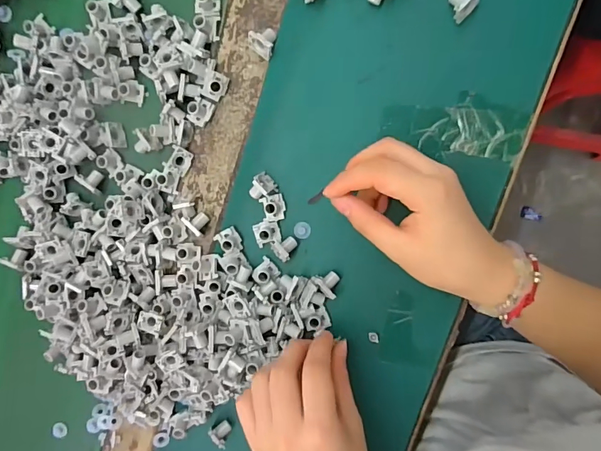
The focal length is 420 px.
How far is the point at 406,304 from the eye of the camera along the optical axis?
13.20 inches

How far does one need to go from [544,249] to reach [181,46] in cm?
101.9

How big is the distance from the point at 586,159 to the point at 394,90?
2.870 feet

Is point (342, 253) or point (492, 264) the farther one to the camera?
point (342, 253)

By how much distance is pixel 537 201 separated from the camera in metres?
1.031

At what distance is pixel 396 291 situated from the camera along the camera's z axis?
1.102 feet

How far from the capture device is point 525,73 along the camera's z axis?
31.2 centimetres

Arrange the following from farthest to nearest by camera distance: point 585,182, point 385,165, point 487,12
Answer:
point 585,182, point 487,12, point 385,165

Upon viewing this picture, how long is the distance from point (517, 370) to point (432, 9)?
35.7 cm

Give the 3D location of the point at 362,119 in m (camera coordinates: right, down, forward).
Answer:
(0.048, -0.082, 0.331)

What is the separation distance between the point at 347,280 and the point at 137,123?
22.2 cm

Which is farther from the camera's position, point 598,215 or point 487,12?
point 598,215

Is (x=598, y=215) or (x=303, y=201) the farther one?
(x=598, y=215)

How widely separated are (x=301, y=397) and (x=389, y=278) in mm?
116

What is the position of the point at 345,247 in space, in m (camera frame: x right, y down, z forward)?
(0.036, 0.017, 0.339)

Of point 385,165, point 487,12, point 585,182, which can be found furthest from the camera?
point 585,182

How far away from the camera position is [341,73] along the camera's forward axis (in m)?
0.327

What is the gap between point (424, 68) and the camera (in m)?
0.323

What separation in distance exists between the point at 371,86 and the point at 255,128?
95 millimetres

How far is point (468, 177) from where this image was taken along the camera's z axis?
32.4cm

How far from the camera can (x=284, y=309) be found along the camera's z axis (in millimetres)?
339

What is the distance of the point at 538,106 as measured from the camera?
0.312 m

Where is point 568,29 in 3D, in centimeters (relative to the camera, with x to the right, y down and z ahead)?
(19.5, -14.2, 30.9)
